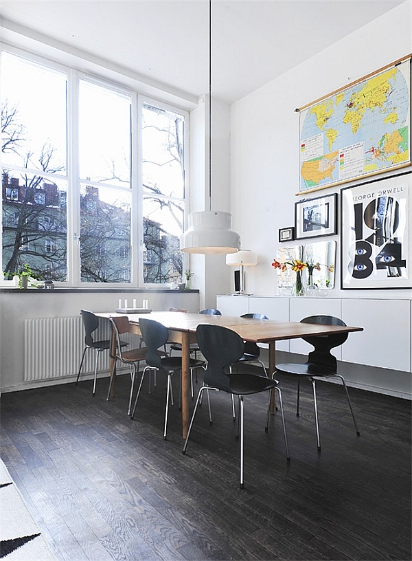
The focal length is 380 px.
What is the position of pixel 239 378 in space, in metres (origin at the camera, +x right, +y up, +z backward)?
(0.22, -0.65, -2.54)

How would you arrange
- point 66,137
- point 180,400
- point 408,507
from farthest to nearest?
point 66,137 → point 180,400 → point 408,507

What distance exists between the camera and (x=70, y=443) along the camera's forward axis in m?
2.64

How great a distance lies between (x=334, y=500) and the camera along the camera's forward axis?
191 cm

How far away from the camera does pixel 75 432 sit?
2.85m

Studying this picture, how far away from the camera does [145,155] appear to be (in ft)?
18.0

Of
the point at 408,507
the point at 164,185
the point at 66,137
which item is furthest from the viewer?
the point at 164,185

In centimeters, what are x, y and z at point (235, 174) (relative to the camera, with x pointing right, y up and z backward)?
(44, 161, -582)

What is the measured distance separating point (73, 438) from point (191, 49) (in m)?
4.41

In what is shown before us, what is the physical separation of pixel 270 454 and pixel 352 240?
260 centimetres

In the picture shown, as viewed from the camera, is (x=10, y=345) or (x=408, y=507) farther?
(x=10, y=345)

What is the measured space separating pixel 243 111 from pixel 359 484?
5.14 meters

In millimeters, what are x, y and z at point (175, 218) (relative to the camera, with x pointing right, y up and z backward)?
(-463, 932, -5793)

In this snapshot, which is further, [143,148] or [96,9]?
[143,148]

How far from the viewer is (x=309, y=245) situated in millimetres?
4629

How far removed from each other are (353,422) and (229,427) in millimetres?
996

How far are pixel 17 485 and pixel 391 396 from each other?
331cm

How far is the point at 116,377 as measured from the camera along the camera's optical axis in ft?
15.4

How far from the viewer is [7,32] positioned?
417 cm

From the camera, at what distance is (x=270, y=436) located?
275 centimetres

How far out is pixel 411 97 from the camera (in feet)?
12.1

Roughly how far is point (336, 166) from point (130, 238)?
2.80m

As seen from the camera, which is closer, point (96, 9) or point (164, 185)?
point (96, 9)
